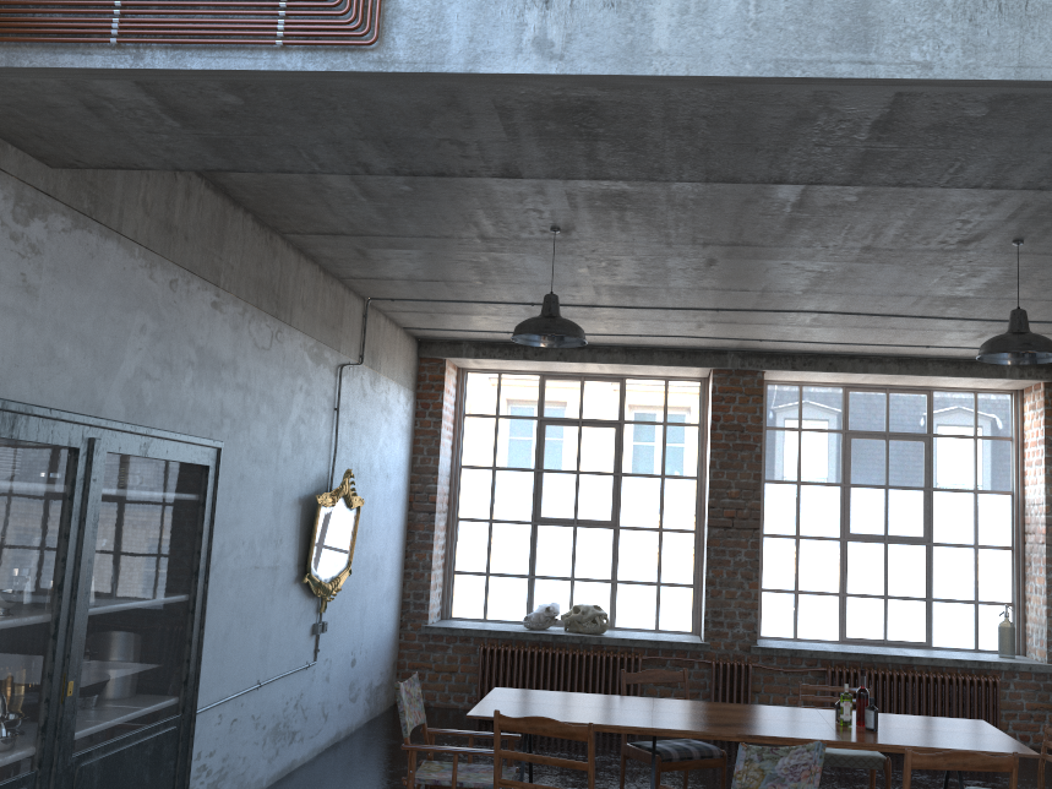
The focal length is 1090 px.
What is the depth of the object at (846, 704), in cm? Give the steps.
Edges: (847, 685), (847, 728)
Physical size: about 25.1 cm
Size in pixels = 728 - 685 = 43 px
Distance = focal length * physical size / size in pixels = 1090 * 25.1 / 43 = 636.3 cm
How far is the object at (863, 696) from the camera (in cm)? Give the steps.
Edges: (861, 672), (864, 727)
Physical size: about 32.8 cm
Size in pixels = sqrt((864 - 861)^2 + (727 - 672)^2) = 55 px
Distance = focal length * physical size / size in pixels = 1090 * 32.8 / 55 = 650.0 cm
